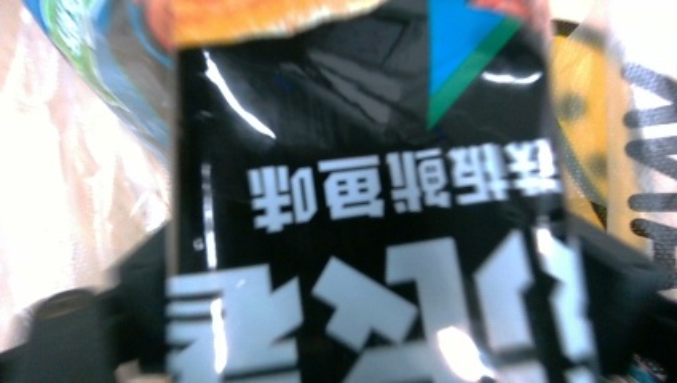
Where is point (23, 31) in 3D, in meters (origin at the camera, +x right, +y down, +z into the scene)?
(-0.113, -0.058, 0.125)

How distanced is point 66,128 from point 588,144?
194mm

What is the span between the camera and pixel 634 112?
0.379ft

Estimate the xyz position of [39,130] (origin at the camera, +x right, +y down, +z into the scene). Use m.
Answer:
(-0.111, -0.023, 0.128)

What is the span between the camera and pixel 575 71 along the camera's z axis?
0.133 m

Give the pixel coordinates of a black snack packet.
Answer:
(368, 208)

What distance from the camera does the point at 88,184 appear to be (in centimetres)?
13.0

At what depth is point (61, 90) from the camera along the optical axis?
0.419ft

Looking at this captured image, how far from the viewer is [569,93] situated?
0.133 meters

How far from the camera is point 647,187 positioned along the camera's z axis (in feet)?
0.371

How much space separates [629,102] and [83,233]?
20.0cm

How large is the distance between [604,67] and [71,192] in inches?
7.90

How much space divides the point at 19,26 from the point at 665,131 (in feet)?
0.730

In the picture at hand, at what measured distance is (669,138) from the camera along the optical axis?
0.109 metres

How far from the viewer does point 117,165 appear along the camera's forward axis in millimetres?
131
